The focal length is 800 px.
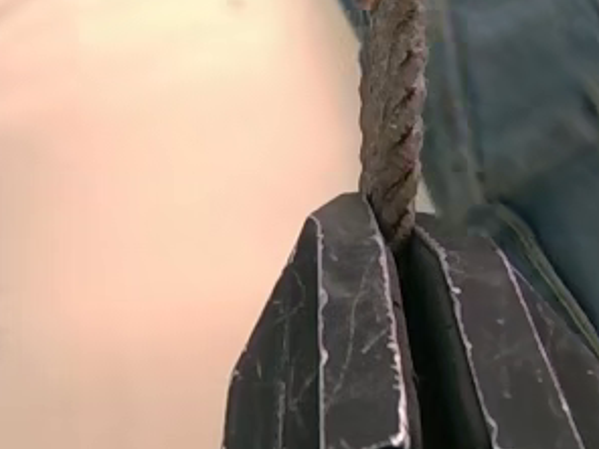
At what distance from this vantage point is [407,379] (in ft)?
0.209

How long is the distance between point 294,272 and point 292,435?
2.0cm

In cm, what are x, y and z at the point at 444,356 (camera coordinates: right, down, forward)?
(1.3, 1.1, 6.9)

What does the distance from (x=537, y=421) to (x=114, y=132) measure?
0.750ft

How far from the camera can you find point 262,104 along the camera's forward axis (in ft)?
0.855

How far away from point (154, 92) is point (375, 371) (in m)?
0.225

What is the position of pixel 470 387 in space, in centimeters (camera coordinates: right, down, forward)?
(1.4, 1.3, 6.4)

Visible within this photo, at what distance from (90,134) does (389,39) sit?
0.204 m

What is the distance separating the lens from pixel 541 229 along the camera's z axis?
197 millimetres

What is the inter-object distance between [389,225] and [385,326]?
0.85 inches

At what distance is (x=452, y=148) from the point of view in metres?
0.211

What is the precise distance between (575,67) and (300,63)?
0.091m

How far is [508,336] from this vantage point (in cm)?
6.8

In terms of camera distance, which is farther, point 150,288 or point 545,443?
point 150,288

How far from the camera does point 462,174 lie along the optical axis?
0.677 ft

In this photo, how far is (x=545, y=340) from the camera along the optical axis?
0.069 metres

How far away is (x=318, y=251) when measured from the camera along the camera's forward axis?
0.078 metres

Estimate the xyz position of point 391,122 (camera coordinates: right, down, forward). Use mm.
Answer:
(10, -11, 87)

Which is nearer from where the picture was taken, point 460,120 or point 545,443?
point 545,443

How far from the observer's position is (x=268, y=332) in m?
0.073
